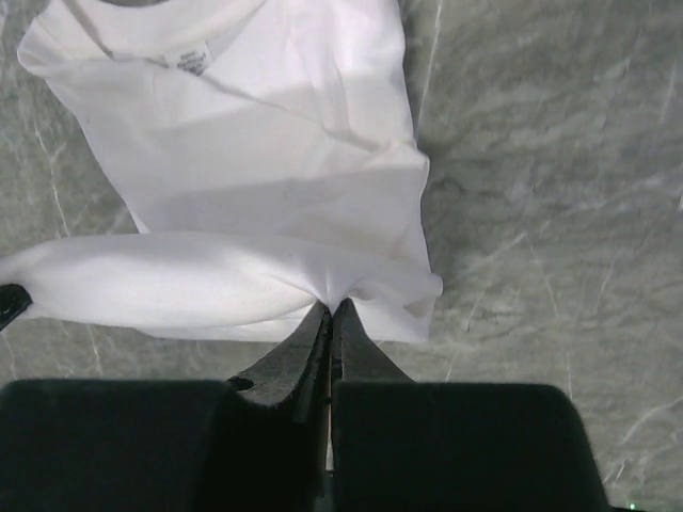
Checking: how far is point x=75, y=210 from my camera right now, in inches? about 14.4 inches
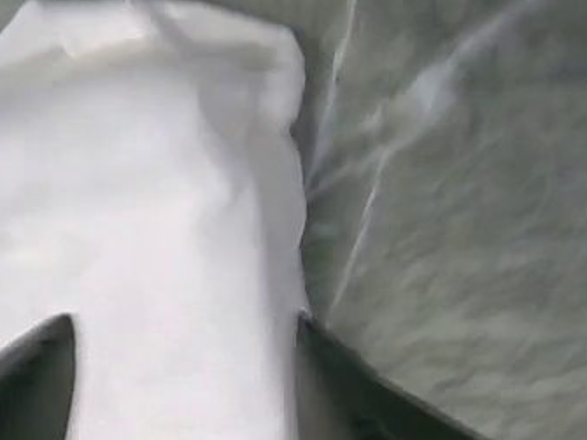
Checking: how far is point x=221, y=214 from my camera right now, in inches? about 7.5 inches
